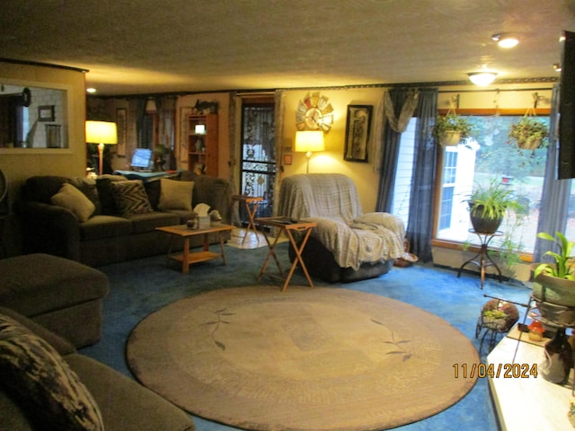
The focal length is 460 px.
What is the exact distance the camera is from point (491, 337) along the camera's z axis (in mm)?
3377

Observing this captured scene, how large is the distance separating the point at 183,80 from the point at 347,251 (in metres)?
3.58

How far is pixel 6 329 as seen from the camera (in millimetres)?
1425

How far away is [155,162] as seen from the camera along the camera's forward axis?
8.87m

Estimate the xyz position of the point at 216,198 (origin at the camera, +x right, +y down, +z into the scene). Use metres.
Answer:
(-0.94, -0.22, 6.06)

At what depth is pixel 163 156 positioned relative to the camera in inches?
346

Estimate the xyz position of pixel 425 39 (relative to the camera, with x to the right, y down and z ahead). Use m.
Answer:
(0.99, -1.26, 3.29)

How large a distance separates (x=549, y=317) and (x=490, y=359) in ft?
1.25

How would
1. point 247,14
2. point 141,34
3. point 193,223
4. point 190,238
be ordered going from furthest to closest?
point 190,238 → point 193,223 → point 141,34 → point 247,14

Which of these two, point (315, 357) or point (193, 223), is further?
point (193, 223)

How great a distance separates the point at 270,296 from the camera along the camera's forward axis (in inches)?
165

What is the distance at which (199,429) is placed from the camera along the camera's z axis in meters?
2.24

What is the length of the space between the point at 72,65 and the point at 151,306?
3.34 metres

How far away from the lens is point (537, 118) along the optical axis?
16.0ft

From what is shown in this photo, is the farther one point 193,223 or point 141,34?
point 193,223

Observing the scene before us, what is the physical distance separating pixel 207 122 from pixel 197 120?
0.42 metres

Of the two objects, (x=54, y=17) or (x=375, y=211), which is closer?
(x=54, y=17)

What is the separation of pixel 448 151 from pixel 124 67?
3983mm

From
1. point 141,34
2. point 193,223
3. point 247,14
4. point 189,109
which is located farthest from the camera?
point 189,109

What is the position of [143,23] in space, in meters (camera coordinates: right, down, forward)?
(-1.00, -1.33, 3.19)

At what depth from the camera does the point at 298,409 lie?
2428mm

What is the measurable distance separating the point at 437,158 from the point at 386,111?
0.85 meters

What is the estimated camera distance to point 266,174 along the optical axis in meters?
7.39
